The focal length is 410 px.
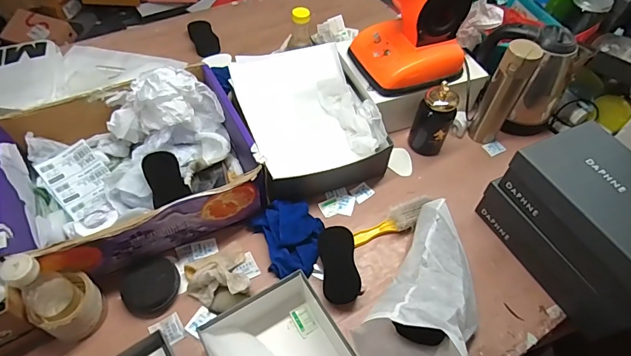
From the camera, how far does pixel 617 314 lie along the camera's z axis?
2.022 ft

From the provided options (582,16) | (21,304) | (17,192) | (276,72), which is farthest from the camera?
(582,16)

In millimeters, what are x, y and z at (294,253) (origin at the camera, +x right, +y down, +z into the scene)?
(-38, 136, 735)

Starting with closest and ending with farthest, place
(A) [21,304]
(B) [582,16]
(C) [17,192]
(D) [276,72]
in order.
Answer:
(A) [21,304], (C) [17,192], (D) [276,72], (B) [582,16]

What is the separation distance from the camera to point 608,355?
1.12m

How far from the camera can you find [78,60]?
106.0 centimetres

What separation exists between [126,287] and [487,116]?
31.55 inches

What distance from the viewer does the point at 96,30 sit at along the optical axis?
7.514 feet

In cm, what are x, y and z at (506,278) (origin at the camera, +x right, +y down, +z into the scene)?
(35.1, 18.5, 75.1)

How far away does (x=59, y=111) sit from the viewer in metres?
0.78

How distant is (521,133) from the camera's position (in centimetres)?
98.8

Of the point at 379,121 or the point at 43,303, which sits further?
the point at 379,121

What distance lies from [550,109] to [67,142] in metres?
1.06

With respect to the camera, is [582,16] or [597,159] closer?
[597,159]

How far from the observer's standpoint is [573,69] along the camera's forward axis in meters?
0.87

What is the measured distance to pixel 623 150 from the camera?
67.8cm

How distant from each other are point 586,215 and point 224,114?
25.28 inches

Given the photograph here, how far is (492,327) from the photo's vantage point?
688 mm

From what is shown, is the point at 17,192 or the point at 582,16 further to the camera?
the point at 582,16

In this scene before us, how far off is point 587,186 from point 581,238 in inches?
3.30

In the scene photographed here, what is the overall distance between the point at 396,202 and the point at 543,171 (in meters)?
0.28

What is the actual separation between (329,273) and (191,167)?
0.34 meters

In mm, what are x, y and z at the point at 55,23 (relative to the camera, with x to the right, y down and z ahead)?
(-1336, -794, 2092)
